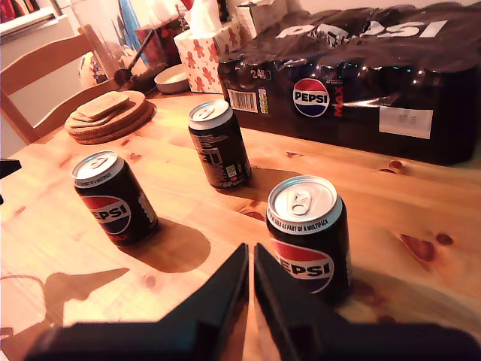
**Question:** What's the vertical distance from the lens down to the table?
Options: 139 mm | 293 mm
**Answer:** 293 mm

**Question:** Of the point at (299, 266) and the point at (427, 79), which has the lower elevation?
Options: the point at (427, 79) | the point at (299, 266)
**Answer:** the point at (299, 266)

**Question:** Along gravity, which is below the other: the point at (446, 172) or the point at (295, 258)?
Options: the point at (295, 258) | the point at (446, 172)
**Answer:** the point at (446, 172)

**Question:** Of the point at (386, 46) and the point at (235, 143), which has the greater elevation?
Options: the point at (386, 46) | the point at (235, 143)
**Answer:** the point at (386, 46)

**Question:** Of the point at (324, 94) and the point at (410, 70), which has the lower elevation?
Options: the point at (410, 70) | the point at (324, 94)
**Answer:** the point at (324, 94)

